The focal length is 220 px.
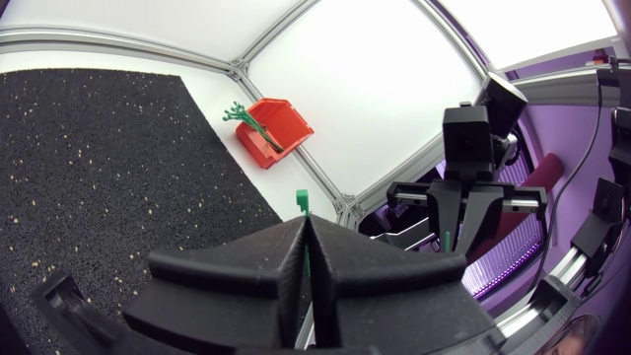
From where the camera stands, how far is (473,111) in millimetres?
145

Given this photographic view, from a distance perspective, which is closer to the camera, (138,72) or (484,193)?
(484,193)

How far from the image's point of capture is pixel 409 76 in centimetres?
69.8

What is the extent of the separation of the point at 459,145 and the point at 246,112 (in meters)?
0.435

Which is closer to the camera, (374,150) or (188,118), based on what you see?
(188,118)

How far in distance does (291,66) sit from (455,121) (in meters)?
0.749

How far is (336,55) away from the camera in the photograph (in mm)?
751

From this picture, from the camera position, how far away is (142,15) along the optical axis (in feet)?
1.106

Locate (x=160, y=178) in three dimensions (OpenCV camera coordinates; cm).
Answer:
(-21.7, 2.7, 28.2)

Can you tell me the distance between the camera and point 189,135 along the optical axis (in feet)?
1.309

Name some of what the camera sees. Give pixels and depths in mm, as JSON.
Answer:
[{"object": "red box", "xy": [276, 132], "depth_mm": 724}]

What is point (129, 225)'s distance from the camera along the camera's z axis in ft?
0.652

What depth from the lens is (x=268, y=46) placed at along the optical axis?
2.646 ft

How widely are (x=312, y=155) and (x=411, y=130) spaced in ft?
1.253

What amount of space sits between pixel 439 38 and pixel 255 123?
0.723 meters

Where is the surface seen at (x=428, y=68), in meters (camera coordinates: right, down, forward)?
(0.441, -0.333, 0.673)

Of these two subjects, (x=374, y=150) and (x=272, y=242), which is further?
(x=374, y=150)

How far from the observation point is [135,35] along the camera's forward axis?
0.365m
